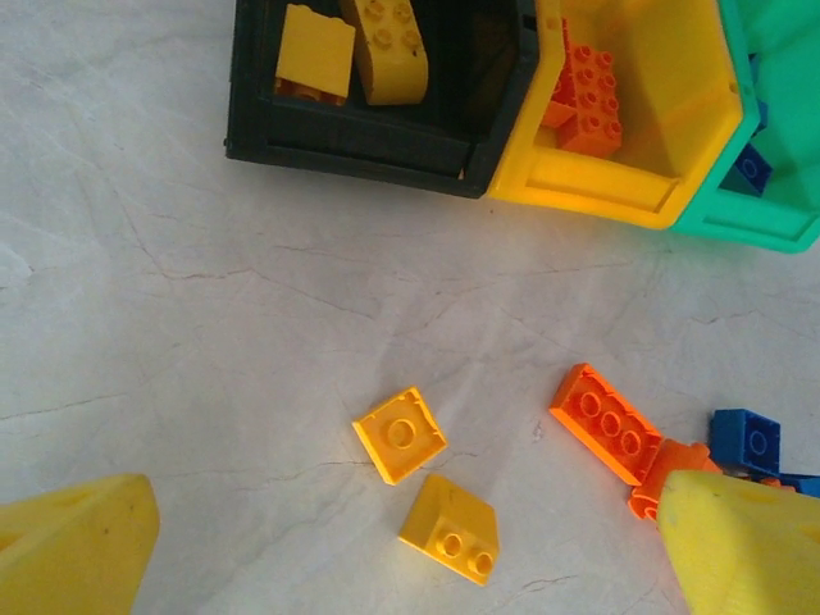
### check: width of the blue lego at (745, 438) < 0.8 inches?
No

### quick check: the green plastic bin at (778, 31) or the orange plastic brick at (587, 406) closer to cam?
orange plastic brick

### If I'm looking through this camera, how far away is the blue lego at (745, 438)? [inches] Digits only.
11.2

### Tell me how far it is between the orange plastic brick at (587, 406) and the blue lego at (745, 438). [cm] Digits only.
10.3

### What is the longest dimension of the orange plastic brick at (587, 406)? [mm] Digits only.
66

